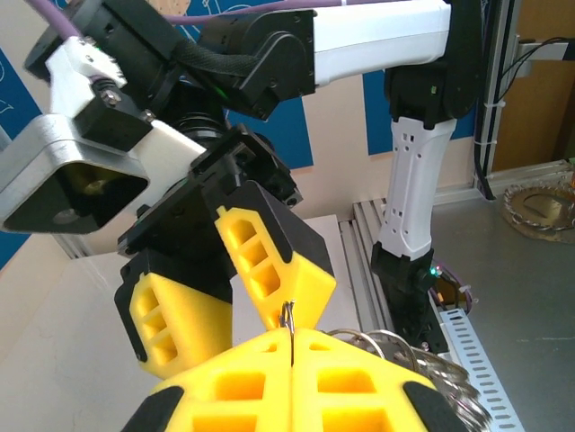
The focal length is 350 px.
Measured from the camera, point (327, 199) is 33.8 inches away.
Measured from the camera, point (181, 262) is 7.4 inches away.
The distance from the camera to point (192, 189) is 6.5 inches.
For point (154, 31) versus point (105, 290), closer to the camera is point (154, 31).
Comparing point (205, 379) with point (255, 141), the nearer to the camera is point (205, 379).
